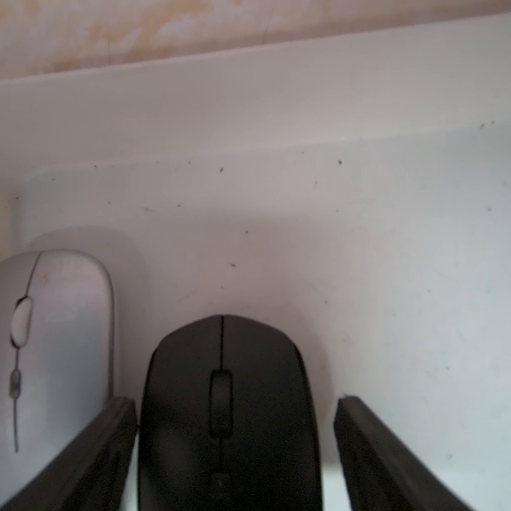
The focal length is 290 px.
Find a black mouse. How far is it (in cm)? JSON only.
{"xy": [229, 439], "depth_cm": 8.3}
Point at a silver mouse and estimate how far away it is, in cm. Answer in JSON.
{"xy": [38, 334], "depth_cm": 9.4}
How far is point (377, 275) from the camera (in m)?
0.108
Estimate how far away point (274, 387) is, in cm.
8.8
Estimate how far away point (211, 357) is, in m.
0.091
